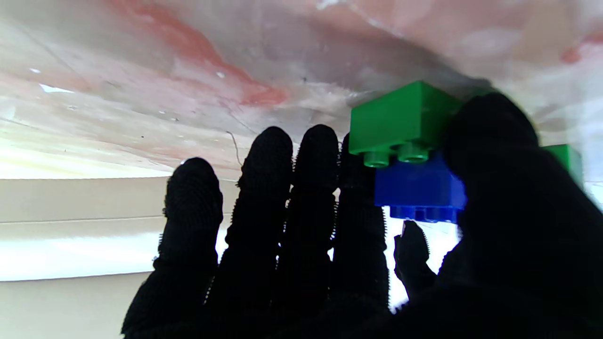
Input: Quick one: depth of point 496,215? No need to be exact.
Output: 2 inches
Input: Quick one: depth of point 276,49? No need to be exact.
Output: 3 inches
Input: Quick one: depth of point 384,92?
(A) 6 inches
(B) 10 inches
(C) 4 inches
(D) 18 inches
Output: C
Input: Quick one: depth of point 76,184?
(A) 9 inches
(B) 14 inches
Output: B
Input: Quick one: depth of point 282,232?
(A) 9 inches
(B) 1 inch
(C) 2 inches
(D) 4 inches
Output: D
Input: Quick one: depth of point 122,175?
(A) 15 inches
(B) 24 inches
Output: A
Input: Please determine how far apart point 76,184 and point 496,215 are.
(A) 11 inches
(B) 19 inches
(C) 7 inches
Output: B
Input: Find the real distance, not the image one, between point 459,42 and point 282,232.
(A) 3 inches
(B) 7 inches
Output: A
